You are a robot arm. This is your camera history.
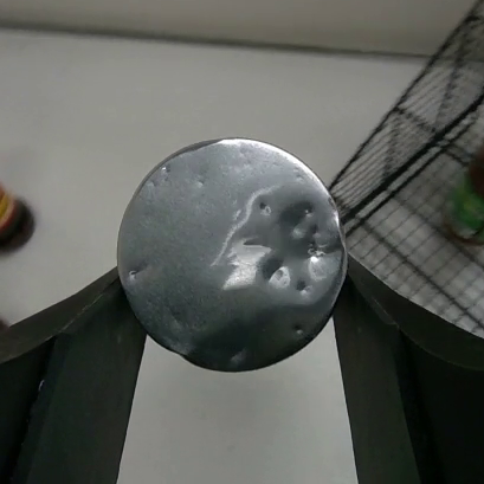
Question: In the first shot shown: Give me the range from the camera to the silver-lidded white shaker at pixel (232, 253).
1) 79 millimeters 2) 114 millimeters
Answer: 2) 114 millimeters

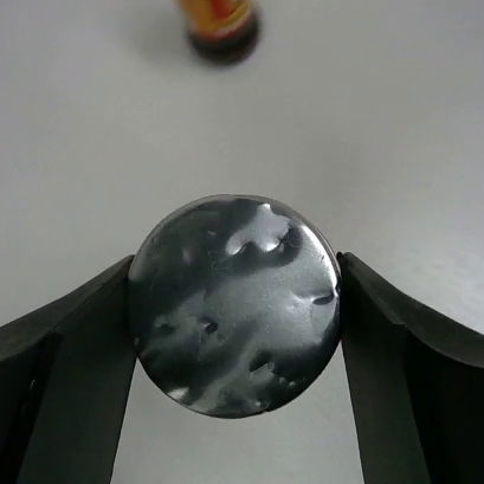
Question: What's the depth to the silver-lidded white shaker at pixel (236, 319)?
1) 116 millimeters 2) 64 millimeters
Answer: 1) 116 millimeters

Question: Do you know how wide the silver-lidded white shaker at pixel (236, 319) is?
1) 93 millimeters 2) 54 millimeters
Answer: 2) 54 millimeters

